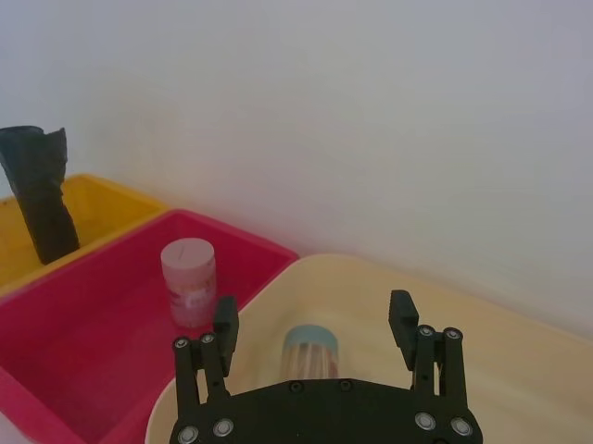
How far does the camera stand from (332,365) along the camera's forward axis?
317 millimetres

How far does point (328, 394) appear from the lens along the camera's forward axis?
0.110m

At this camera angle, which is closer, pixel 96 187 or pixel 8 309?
pixel 8 309

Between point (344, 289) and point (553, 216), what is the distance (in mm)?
189

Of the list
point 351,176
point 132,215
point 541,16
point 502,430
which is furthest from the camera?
point 132,215

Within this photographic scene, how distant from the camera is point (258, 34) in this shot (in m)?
0.347

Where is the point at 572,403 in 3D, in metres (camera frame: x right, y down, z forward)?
(0.212, 0.141, 0.280)

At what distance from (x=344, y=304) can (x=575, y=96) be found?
25.6 cm

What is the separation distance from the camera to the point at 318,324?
37.3cm

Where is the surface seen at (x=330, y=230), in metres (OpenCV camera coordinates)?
(0.036, 0.010, 0.407)

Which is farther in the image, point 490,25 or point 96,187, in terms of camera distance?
point 96,187

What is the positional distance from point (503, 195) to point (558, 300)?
0.100 metres

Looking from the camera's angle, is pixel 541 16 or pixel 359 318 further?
pixel 359 318

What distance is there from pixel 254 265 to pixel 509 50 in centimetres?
29.1

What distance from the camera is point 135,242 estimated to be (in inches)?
15.26

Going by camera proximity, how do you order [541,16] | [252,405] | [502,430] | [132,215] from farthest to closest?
[132,215]
[502,430]
[541,16]
[252,405]

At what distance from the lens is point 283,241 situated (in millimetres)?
455

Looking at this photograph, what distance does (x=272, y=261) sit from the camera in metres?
0.380

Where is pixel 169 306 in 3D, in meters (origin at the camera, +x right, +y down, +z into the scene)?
(-0.136, 0.089, 0.383)

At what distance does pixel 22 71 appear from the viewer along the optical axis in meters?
0.566

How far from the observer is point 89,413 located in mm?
288

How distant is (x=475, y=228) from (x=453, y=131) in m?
0.086

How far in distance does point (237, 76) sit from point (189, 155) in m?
0.143
